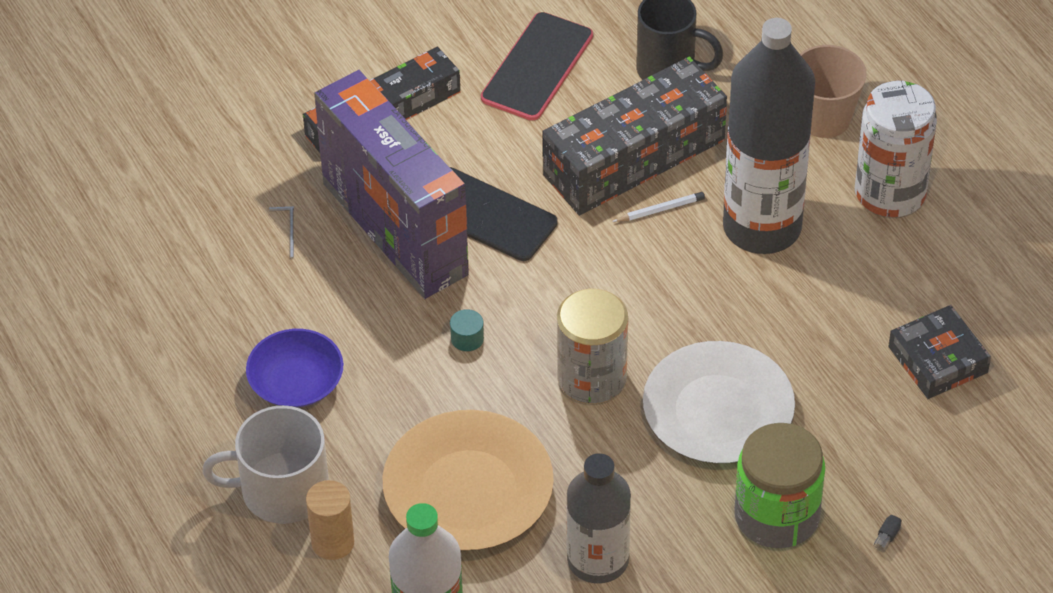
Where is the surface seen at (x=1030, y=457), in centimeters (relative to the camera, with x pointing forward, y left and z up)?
(312.2, -52.3, -16.8)

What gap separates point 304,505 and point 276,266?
0.339 m

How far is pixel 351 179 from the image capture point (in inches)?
129.13

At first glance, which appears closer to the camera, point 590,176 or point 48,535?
point 48,535

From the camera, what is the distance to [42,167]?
3.390 m

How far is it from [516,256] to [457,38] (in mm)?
342

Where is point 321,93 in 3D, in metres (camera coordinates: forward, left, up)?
(3.247, 0.221, 0.219)

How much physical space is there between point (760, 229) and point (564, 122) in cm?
25.0

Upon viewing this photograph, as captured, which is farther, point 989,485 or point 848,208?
point 848,208

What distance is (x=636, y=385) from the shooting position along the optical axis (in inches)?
125.47

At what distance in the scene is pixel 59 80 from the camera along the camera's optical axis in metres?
3.473

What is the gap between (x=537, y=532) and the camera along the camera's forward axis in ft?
10.077

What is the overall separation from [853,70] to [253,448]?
0.820 meters

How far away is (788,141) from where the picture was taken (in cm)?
315.7

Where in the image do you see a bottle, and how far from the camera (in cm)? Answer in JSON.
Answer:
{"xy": [768, 144], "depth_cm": 315.6}

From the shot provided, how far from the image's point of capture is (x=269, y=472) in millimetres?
3117

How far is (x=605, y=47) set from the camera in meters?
3.495
